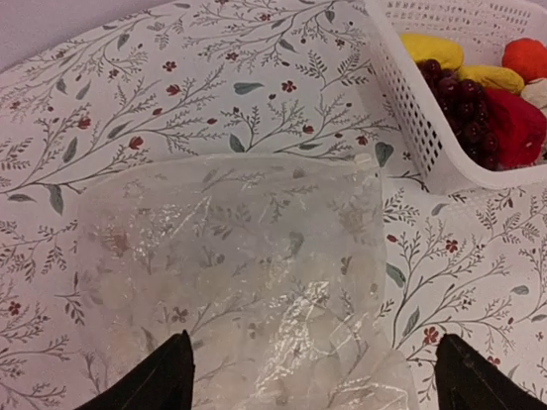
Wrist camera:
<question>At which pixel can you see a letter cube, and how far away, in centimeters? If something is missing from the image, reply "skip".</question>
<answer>skip</answer>
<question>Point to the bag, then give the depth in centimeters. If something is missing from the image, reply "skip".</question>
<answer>(x=238, y=267), 26.4 centimetres</answer>
